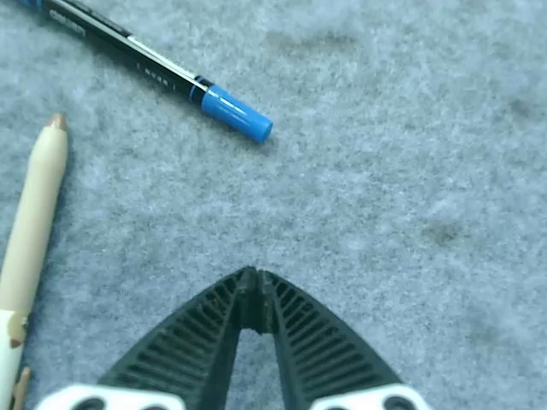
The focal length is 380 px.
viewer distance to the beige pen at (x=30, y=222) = 13 cm.
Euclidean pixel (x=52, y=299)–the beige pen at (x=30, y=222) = 3 cm.
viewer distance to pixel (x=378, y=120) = 14 cm.
